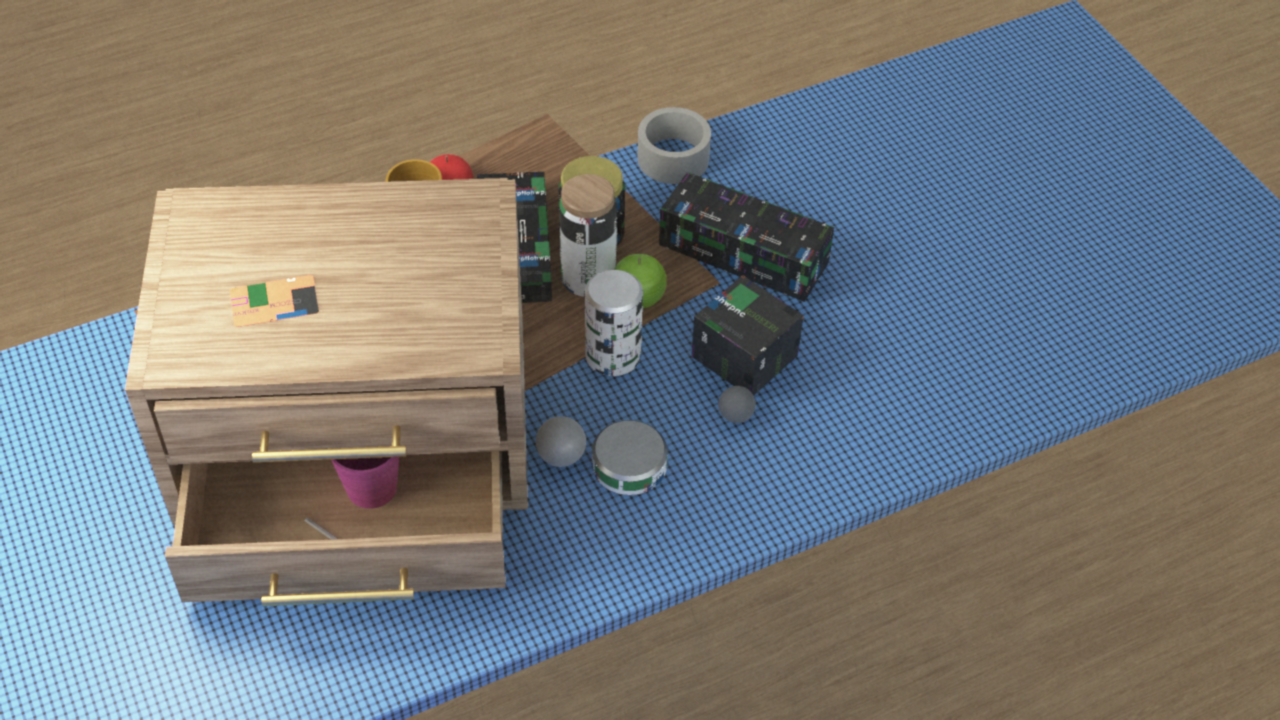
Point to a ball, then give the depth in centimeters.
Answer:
(560, 441), 185.5 centimeters

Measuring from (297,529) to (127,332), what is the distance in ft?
1.256

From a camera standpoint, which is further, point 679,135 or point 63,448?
point 679,135

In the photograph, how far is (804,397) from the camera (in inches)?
77.41

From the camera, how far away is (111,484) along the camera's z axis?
186.8 cm

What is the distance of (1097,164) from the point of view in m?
2.226

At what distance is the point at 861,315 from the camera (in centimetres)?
204.9

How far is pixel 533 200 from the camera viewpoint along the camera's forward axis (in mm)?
2107

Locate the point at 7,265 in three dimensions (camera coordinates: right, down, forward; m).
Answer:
(-1.249, -0.187, 3.299)

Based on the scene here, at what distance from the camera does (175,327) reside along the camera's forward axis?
1.702m

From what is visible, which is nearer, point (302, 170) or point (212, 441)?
point (212, 441)

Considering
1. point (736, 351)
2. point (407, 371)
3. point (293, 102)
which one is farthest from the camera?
point (293, 102)

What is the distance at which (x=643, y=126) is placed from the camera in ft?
7.170

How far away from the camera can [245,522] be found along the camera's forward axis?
181.4cm

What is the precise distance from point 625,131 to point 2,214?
129.0cm

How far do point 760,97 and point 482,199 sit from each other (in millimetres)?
1922

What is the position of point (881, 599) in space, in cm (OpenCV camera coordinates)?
(41.2, 40.9, 285.4)

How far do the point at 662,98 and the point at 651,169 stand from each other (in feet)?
4.926
